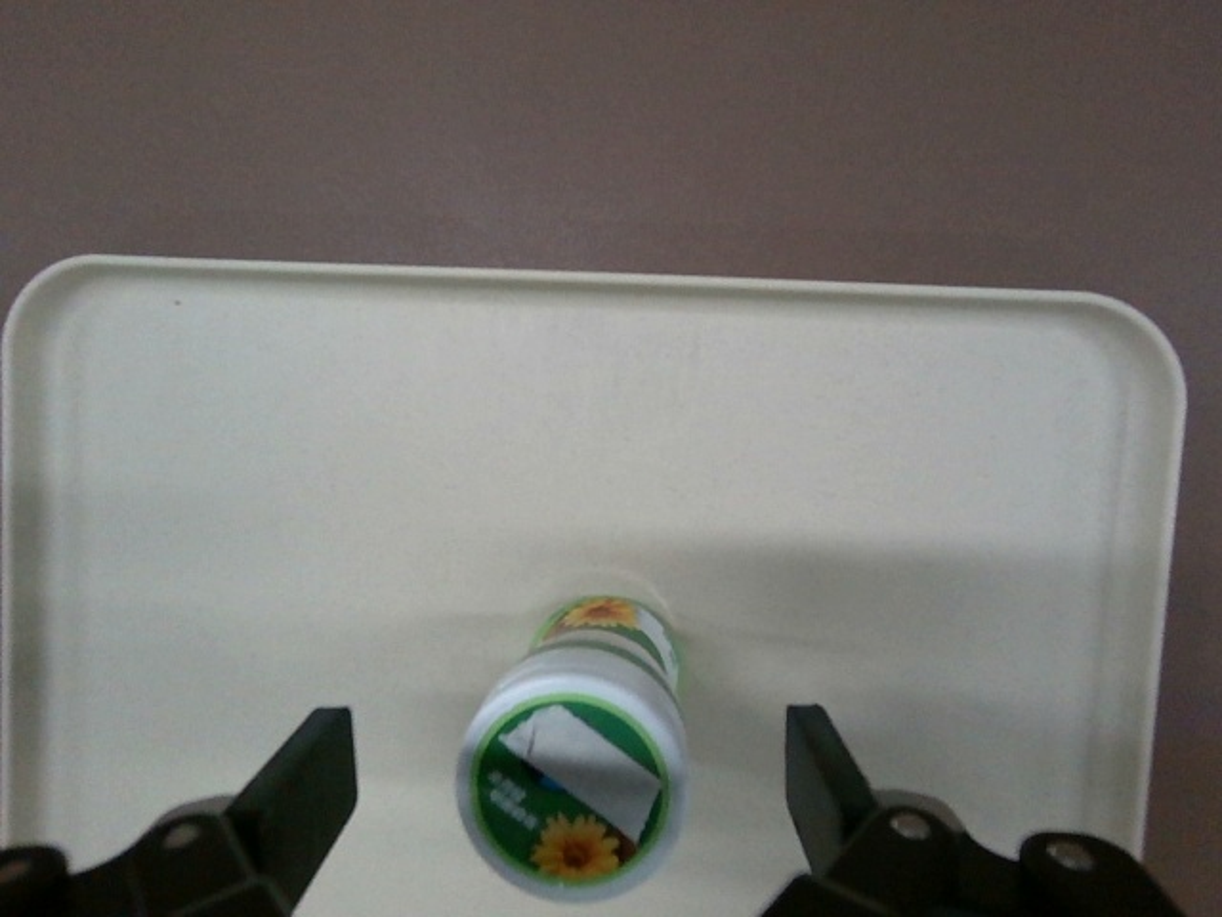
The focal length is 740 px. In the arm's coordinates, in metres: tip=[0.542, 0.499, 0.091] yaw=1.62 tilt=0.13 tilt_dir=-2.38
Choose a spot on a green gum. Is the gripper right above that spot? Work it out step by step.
Green gum: at (575, 784)
Going straight down, the gripper lands at: (582, 690)
Offset right in the picture ≈ -0.002 m
Offset up in the picture ≈ -0.021 m
Picture right, in the arm's axes = (cos(yaw), sin(yaw)) = (cos(1.62), sin(1.62)) = (-0.049, 0.999)
Picture up, in the arm's axes = (-sin(yaw), cos(yaw)) = (-0.999, -0.049)
Move = offset right × picture right + offset up × picture up = -0.002 × (-0.049, 0.999) + (-0.021) × (-0.999, -0.049) = (0.021, -0.001) m
Target = tip + move = (0.542, 0.499) + (0.021, -0.001) = (0.563, 0.498) m
Length of the move = √(0.021² + (-0.001)²) = 0.021 m
Lined up (within 0.02 m)? 0.021 ≥ 0.02, so no
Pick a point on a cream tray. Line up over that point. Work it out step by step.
Cream tray: at (231, 480)
Going straight down, the gripper lands at: (582, 690)
Offset right in the picture ≈ -0.135 m
Offset up in the picture ≈ 0.046 m
Picture right, in the arm's axes = (cos(yaw), sin(yaw)) = (cos(1.62), sin(1.62)) = (-0.049, 0.999)
Picture up, in the arm's axes = (-sin(yaw), cos(yaw)) = (-0.999, -0.049)
Move = offset right × picture right + offset up × picture up = -0.135 × (-0.049, 0.999) + 0.046 × (-0.999, -0.049) = (-0.039, -0.137) m
Target = tip + move = (0.542, 0.499) + (-0.039, -0.137) = (0.503, 0.362) m
Length of the move = √((-0.039)² + (-0.137)²) = 0.142 m
Lined up already (within 0.02 m)? 0.142 ≥ 0.02, so no
